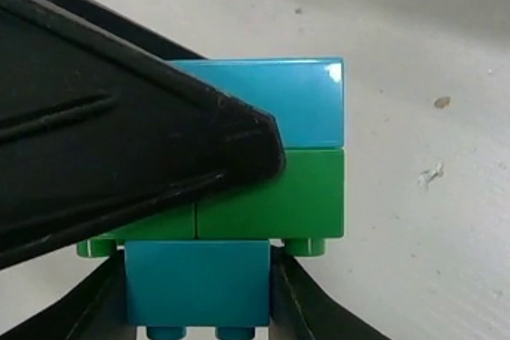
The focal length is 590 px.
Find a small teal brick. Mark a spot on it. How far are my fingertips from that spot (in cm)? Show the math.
Where the fingertips would meet: pixel (203, 261), depth ≈ 14.9 cm
Small teal brick: pixel (197, 279), depth ≈ 12.8 cm
Ahead = object depth − fingertip depth = 12.8 − 14.9 = -2.1 cm
Right of the fingertips ≈ 0.0 cm
Down from the fingertips ≈ 0.1 cm
Straight-line distance = √(ahead² + right² + down²) = √((-2.1)² + 0.0² + 0.1²) = 2.1 cm
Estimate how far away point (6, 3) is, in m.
0.10
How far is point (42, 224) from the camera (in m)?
0.12
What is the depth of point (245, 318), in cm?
12.8
